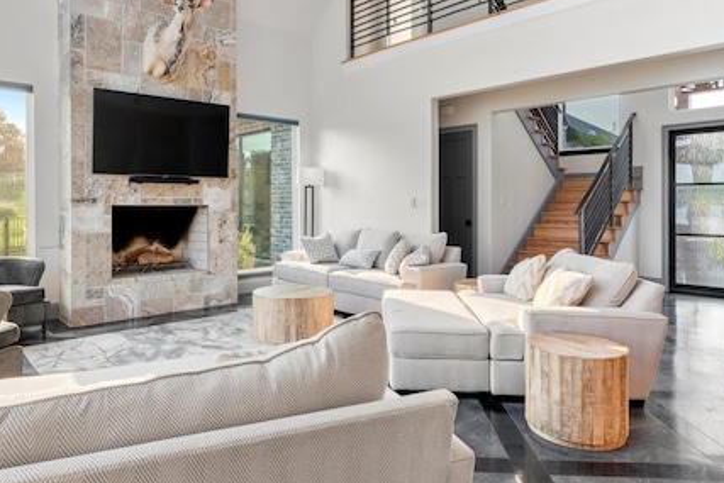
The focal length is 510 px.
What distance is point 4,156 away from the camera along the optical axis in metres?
4.98

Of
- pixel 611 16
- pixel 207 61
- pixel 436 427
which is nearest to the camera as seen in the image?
pixel 436 427

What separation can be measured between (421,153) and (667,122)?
364cm

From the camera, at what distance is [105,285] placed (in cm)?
517

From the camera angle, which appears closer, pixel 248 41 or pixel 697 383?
pixel 697 383

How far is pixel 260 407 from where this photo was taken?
1162 millimetres

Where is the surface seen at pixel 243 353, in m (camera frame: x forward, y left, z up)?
(1.75, 0.40, -0.37)

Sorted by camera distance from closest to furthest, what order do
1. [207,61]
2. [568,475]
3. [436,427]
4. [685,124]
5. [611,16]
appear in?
1. [436,427]
2. [568,475]
3. [611,16]
4. [207,61]
5. [685,124]

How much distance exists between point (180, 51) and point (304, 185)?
2.57 m

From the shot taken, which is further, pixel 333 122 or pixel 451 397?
pixel 333 122

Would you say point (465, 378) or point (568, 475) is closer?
point (568, 475)

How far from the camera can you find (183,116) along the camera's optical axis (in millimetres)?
5640

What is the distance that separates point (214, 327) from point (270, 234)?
2.57 m

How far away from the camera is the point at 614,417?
2.67 metres

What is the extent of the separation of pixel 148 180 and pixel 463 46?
12.5 feet

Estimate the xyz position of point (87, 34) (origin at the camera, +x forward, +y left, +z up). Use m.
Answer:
(4.85, 2.75, 2.07)

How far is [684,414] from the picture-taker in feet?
10.3

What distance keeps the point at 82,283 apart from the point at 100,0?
2.87 meters

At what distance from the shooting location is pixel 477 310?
12.1 feet

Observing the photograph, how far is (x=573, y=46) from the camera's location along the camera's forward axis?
4739 millimetres

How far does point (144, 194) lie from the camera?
17.9ft

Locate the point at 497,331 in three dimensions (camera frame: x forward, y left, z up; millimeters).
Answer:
(3219, -816, -534)

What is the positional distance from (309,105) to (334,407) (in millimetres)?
6845
